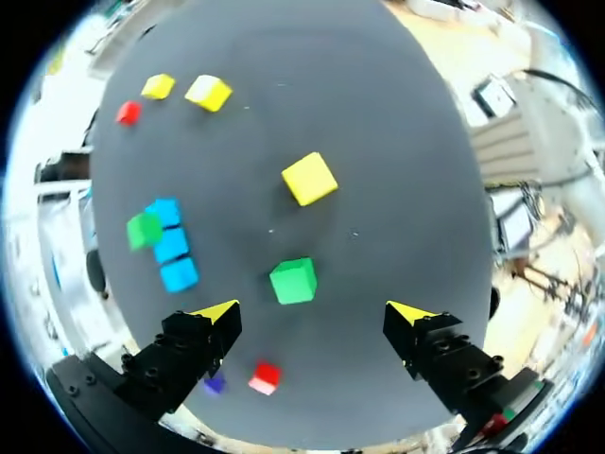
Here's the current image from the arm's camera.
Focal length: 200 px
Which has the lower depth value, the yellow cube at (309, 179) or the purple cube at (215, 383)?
The yellow cube.
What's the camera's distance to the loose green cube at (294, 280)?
6 inches.
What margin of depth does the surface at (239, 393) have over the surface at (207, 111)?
2 inches.
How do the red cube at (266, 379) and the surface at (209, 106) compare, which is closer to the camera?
The surface at (209, 106).
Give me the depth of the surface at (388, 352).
7 inches.
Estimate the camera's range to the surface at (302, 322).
8 inches.
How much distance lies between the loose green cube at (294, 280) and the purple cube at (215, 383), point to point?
10 inches.
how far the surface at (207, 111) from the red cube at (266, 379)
13 inches.
